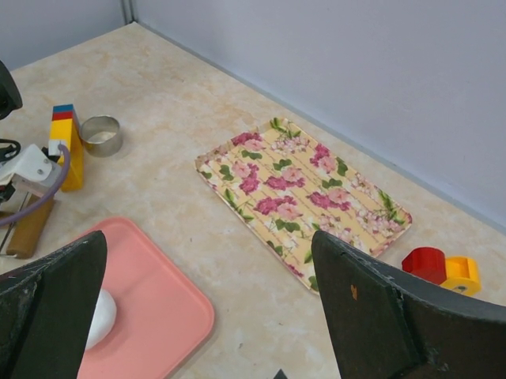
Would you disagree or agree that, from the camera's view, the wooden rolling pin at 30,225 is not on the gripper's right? Agree
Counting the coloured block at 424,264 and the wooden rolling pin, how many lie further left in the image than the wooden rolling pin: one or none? None
